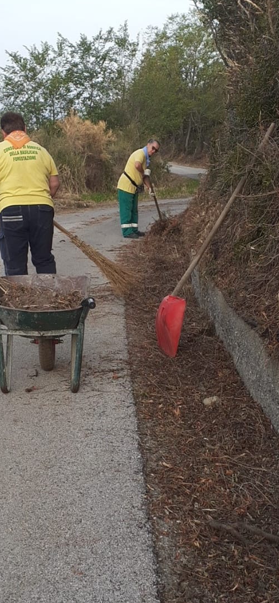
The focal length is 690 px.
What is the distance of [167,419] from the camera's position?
17.5 feet

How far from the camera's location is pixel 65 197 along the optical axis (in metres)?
23.3

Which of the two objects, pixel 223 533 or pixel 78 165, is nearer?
pixel 223 533

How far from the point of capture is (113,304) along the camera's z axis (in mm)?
9234

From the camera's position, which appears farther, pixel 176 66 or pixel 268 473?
pixel 176 66

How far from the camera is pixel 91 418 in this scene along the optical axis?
17.6 feet

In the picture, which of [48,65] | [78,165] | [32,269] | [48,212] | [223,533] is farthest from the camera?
[48,65]

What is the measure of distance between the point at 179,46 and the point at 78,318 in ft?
180

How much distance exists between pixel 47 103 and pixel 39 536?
117 feet

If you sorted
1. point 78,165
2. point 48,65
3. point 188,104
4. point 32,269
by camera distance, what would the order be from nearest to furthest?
point 32,269
point 78,165
point 48,65
point 188,104

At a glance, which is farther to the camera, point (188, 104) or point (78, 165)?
point (188, 104)

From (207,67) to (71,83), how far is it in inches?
790

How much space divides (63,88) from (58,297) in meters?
32.9

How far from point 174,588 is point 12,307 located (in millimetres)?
3137

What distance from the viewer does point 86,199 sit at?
24.5 metres

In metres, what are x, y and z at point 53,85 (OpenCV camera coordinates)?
(-4.34, -10.81, 36.78)

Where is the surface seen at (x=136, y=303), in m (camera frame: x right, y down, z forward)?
(-0.04, 0.04, 9.16)

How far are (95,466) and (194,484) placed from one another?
0.70 m

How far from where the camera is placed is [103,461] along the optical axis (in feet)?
15.2

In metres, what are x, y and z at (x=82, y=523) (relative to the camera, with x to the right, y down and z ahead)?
(-0.32, 1.25, 3.81)

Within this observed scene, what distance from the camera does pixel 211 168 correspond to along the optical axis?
10.4m

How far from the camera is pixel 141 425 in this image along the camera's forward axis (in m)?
5.20

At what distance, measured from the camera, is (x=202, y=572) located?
132 inches
